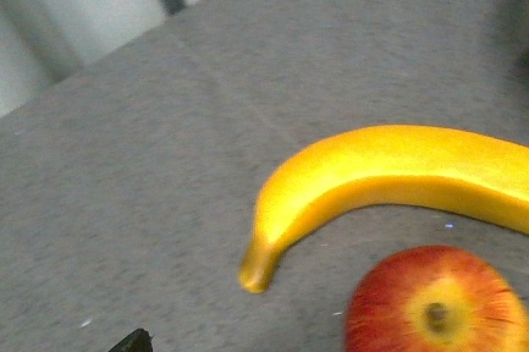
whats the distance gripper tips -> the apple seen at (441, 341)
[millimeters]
73 millimeters.
